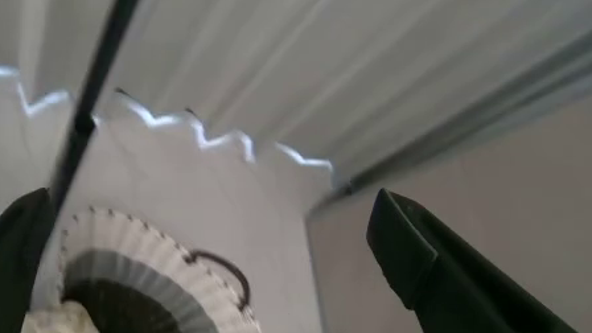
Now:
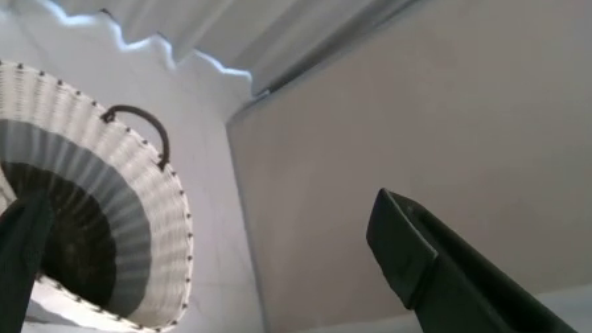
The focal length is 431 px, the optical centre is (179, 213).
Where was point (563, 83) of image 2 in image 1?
out of view
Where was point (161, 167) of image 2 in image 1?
[240, 308]
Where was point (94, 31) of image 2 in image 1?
[177, 130]
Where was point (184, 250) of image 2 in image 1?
out of view
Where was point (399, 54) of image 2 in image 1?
[502, 172]
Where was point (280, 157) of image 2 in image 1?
[364, 263]
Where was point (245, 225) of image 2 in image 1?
[323, 328]
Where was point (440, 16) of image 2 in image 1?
[551, 137]
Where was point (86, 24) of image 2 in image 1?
[170, 123]
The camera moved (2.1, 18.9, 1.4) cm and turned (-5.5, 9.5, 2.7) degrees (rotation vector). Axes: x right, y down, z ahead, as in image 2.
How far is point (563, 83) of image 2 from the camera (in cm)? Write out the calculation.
Same point in image 1: out of view, so can't triangulate
Estimated depth ≈ 89.0 cm
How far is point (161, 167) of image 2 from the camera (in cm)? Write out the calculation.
Same point in image 1: (240, 308)
Lens distortion: small
Corrected for the turn = (240, 308) rotated by (5.5, -9.5, -2.7) degrees = (171, 263)
Shift in y = 263 − 167 = 96 px
Pixels from centre = 263 − 213 = 50 px
Depth = (focal length × move down − pixels from centre × move ahead) ÷ shift = (431 × 18.9 − 50 × 1.4) ÷ 96 = (8145.9 − 70) ÷ 96 = 8075.9 ÷ 96 = 84.1 cm
